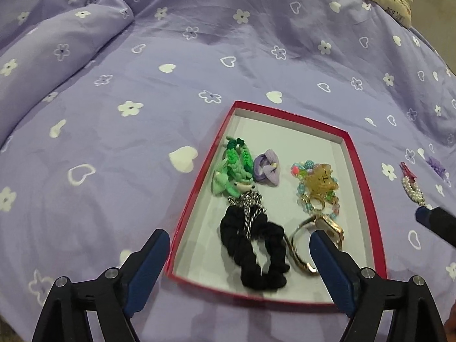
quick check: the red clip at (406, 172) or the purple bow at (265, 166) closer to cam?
The purple bow.
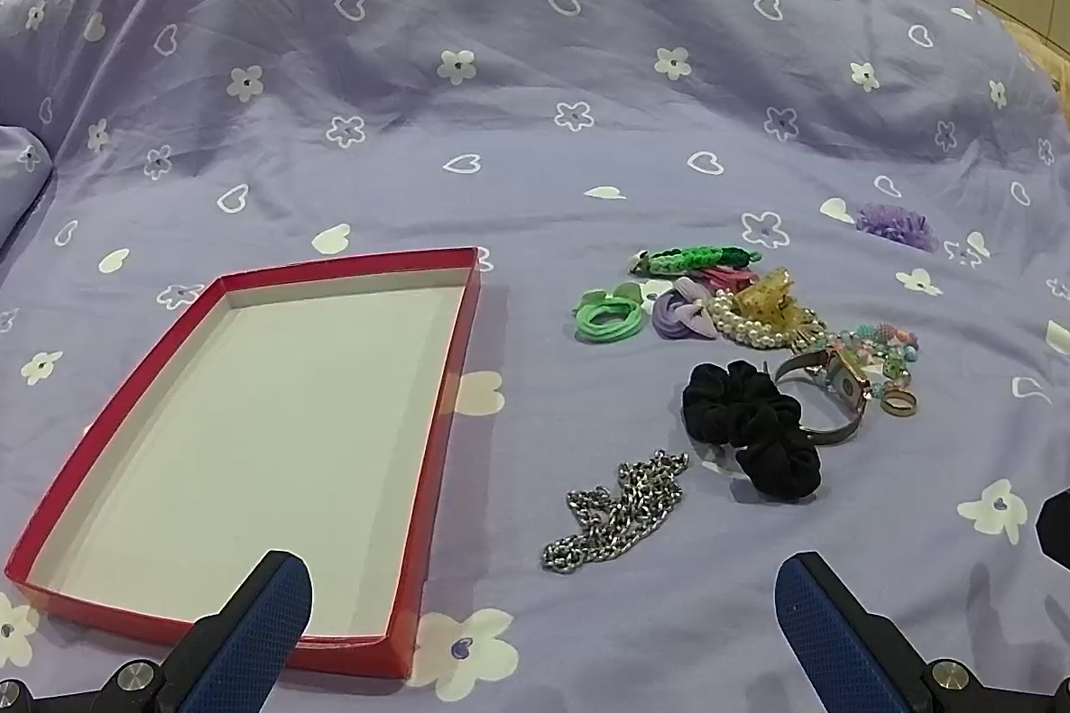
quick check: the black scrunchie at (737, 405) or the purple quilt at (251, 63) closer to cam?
The black scrunchie.
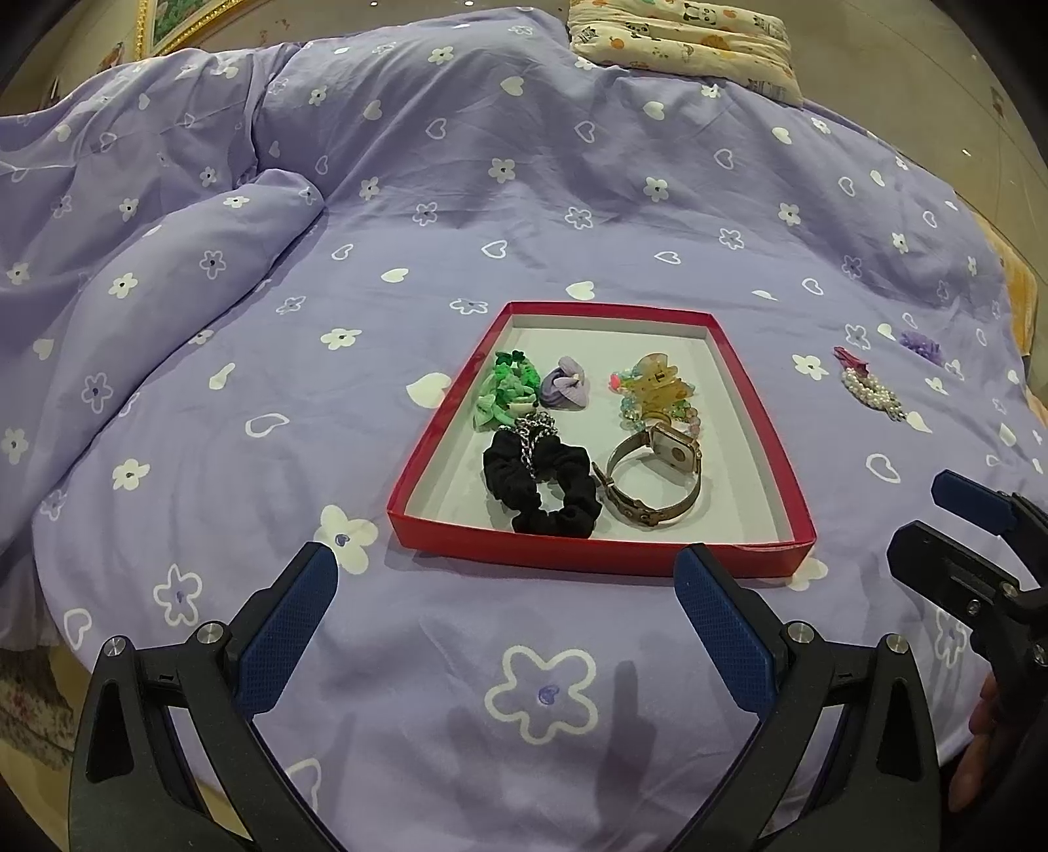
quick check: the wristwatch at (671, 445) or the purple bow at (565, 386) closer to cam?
The wristwatch.
